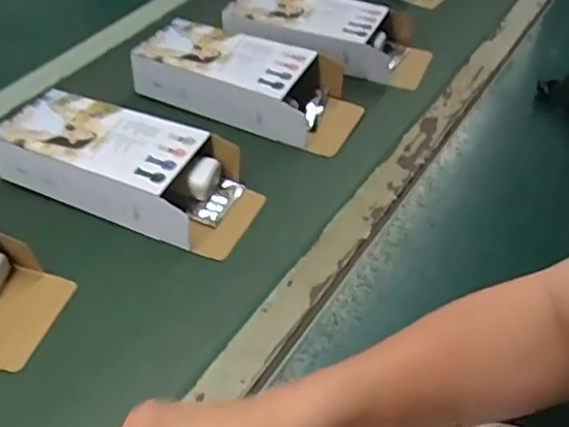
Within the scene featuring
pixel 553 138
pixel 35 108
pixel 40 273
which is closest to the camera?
pixel 40 273

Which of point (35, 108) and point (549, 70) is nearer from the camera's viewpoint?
point (35, 108)

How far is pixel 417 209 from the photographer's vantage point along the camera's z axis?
609mm

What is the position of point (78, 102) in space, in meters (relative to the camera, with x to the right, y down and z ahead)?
(-0.212, -0.114, 0.635)

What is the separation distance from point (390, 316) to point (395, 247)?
0.253 feet

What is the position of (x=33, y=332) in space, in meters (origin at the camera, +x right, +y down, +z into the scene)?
(-0.208, 0.099, 0.505)

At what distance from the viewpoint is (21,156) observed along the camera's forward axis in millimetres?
589

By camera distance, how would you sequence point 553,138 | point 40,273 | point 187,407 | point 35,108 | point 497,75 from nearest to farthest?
point 187,407 → point 40,273 → point 35,108 → point 553,138 → point 497,75

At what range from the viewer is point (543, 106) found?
729 mm

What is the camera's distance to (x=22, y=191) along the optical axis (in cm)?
61.8

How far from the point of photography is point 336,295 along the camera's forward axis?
0.526m

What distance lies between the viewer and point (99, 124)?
61.3 cm

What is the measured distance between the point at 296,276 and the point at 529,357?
22.0cm

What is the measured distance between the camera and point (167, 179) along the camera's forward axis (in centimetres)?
56.3

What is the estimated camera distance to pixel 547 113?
71.9 cm

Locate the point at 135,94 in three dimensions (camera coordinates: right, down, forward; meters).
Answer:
(-0.179, -0.143, 0.740)

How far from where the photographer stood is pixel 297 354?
48.5 centimetres

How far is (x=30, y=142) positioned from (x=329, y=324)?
0.332m

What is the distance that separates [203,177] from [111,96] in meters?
0.228

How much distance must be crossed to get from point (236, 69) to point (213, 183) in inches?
5.78

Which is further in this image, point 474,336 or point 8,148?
point 8,148

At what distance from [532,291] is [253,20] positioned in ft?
1.738
